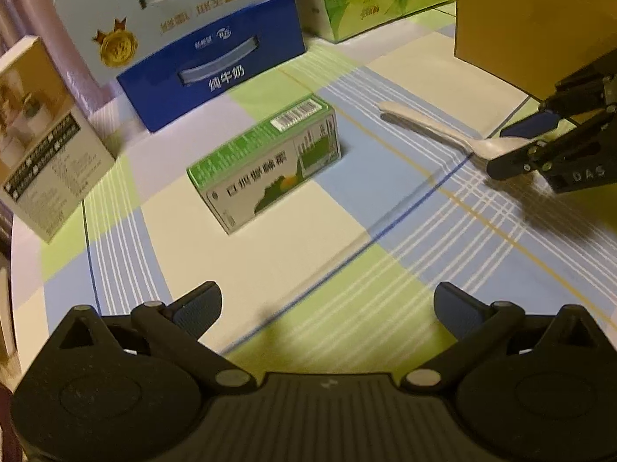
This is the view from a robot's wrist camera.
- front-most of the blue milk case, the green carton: The green carton.
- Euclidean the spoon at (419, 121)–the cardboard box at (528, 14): 0.165 metres.
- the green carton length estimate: 0.113 metres.
